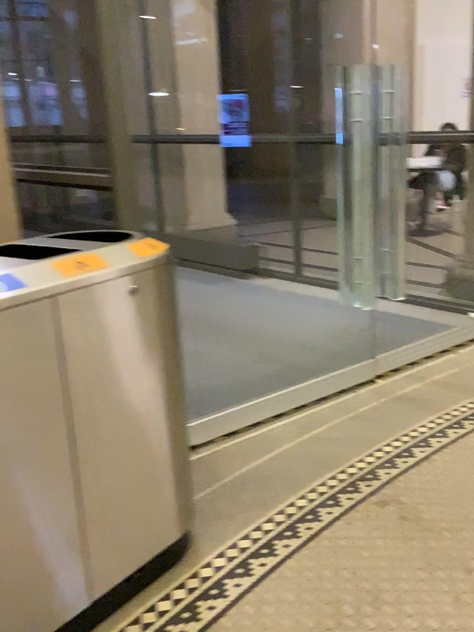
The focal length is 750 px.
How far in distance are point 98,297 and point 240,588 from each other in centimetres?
95

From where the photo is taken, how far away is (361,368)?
150 inches

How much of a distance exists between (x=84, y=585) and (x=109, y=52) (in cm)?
173

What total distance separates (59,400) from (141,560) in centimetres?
64

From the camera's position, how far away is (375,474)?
2830 millimetres

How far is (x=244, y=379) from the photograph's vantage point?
388cm

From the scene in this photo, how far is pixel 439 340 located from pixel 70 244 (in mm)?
2732

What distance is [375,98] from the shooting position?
12.0 ft

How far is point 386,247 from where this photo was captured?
3.87 meters

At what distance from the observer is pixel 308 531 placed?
8.13 feet

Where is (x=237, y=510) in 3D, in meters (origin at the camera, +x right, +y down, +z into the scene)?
(0.00, 0.68, 2.63)

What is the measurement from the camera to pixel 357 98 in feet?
12.0

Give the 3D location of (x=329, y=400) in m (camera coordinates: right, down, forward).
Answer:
(0.44, 0.40, 3.57)

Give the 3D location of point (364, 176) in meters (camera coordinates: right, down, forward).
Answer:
(0.63, -0.69, 3.72)

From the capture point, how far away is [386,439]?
3.12 m

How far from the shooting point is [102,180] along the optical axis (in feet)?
8.80
